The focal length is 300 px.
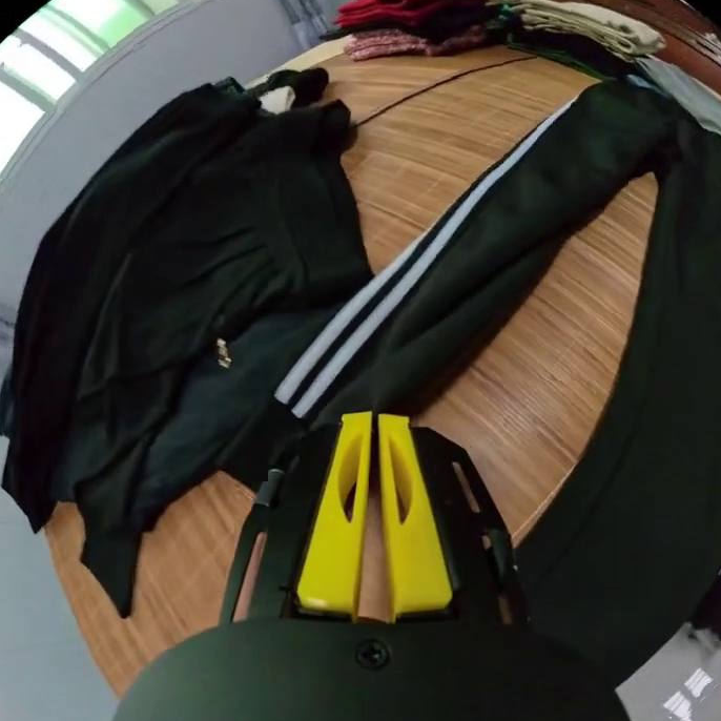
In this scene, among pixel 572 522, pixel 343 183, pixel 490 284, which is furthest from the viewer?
pixel 343 183

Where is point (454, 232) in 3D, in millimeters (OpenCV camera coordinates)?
(96, -139, 297)

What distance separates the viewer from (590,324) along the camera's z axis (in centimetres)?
24.4

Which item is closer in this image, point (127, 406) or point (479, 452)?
point (479, 452)

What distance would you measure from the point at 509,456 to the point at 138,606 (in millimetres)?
603

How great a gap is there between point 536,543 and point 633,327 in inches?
9.05

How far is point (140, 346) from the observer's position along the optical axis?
353 mm

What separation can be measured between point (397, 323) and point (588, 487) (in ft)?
0.726

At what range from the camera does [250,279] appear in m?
0.327

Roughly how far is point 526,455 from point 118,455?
526mm

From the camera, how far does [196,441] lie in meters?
0.310

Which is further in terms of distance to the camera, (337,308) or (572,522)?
(337,308)

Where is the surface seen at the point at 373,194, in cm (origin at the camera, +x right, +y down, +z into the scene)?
(1.6, -23.5, 39.4)

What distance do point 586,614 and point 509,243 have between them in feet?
1.190

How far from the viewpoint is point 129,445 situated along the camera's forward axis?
34.2 centimetres

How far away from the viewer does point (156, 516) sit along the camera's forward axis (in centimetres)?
33.7

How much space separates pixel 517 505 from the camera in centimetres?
21.2

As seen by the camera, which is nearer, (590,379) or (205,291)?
(590,379)

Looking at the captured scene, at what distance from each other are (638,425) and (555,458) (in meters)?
0.088

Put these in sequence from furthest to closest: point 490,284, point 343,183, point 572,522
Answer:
point 343,183 → point 490,284 → point 572,522

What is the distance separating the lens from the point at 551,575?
17.1cm

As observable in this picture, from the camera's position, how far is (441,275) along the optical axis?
274 mm

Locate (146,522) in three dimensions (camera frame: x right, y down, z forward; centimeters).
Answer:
(-31.9, 21.7, 32.4)
